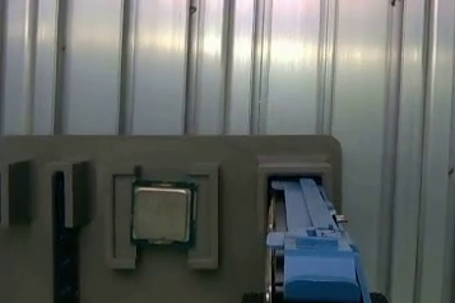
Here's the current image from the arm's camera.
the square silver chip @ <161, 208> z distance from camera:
28.3 cm
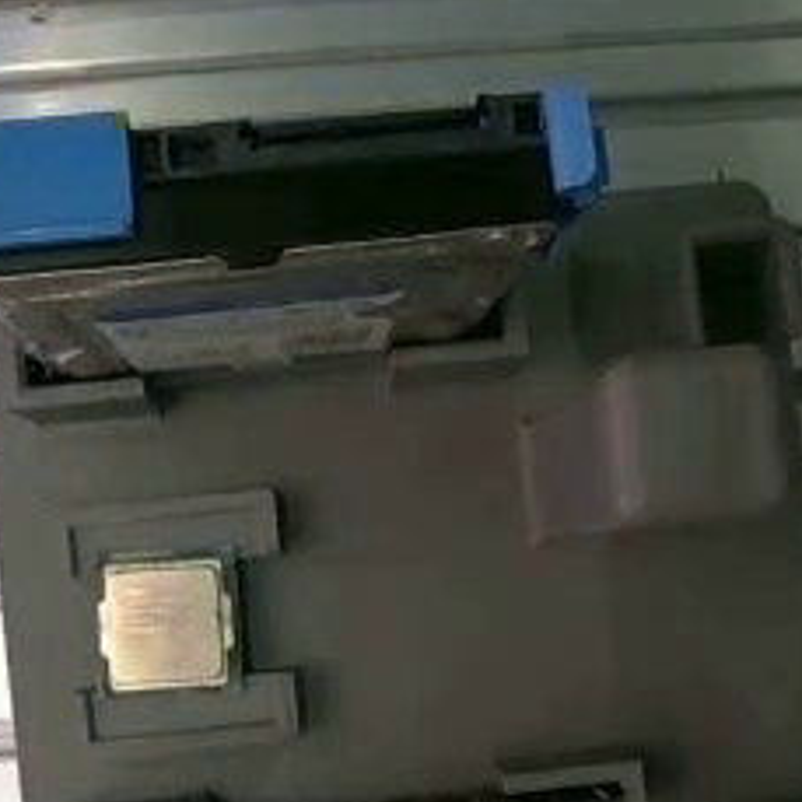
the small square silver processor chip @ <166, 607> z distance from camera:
35.5 cm
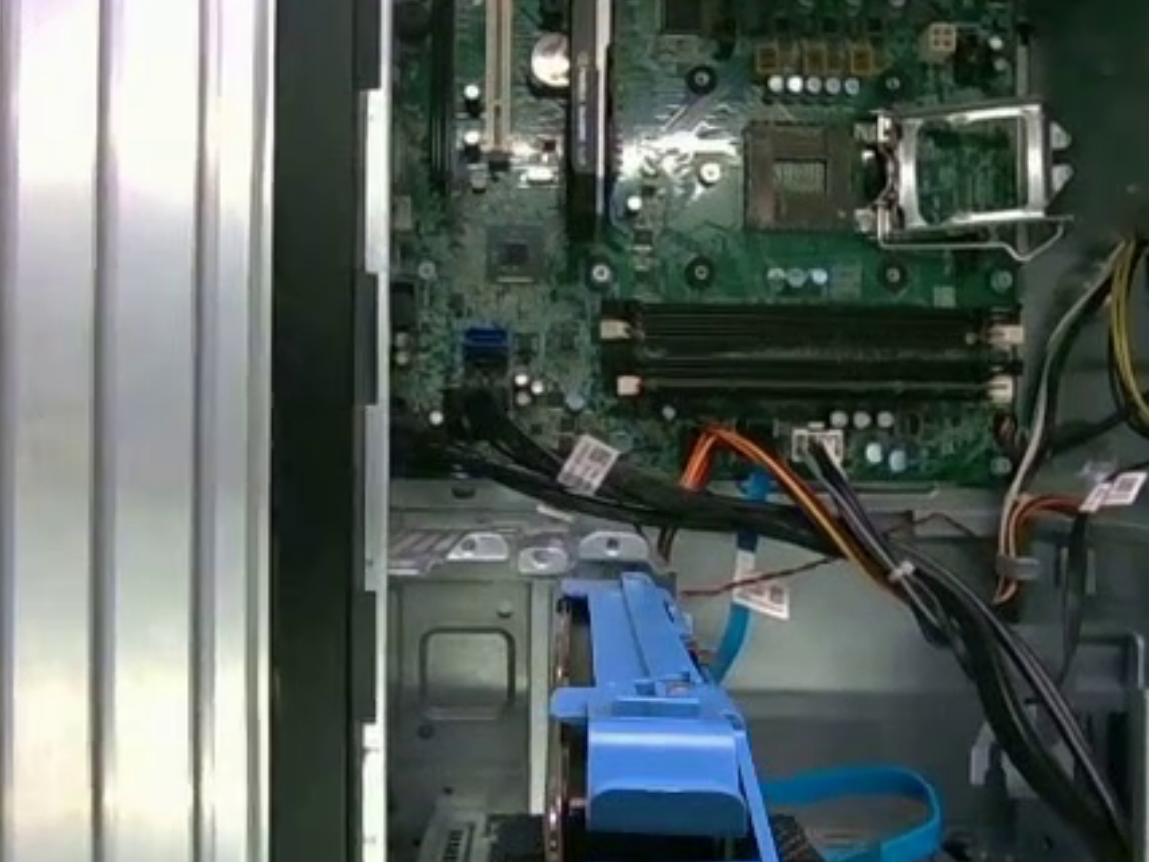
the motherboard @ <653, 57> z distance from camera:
41.0 cm
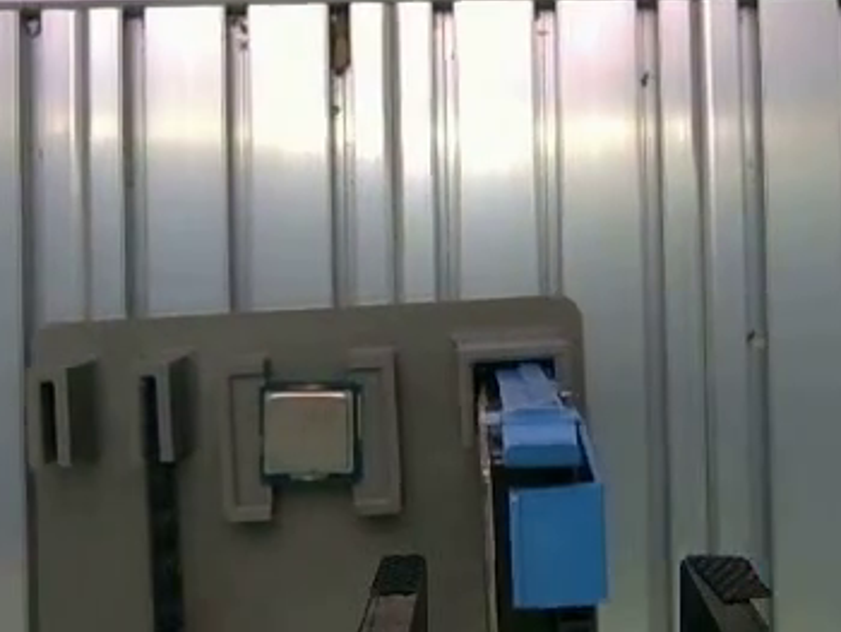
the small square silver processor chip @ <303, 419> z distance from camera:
34.4 cm
